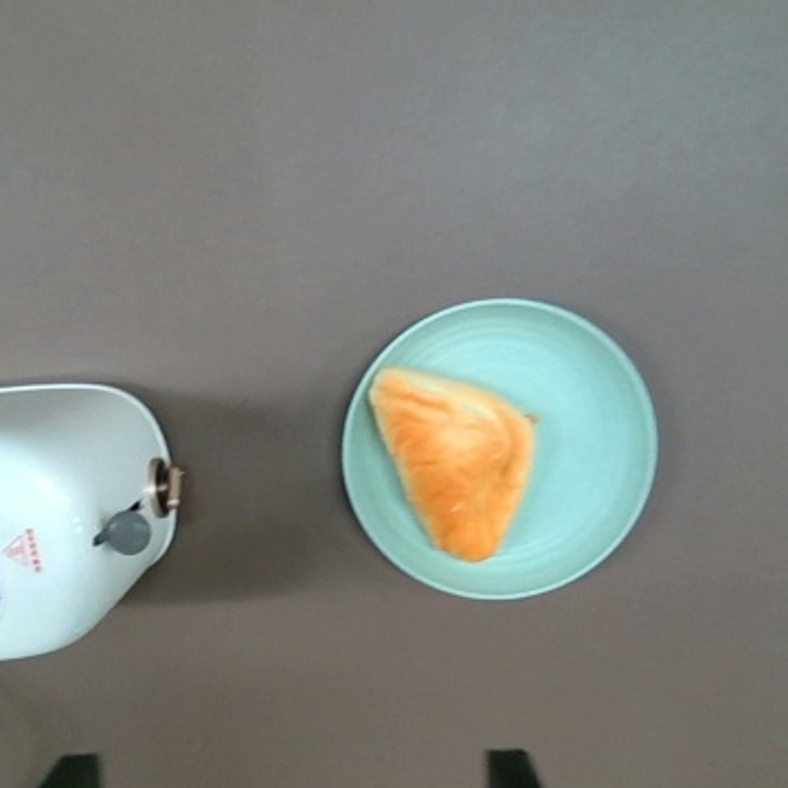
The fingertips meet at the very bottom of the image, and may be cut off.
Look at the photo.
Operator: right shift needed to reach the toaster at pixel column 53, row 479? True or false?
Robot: false
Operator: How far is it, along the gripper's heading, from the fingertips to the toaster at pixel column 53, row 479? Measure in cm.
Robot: Looks like 28.3 cm.
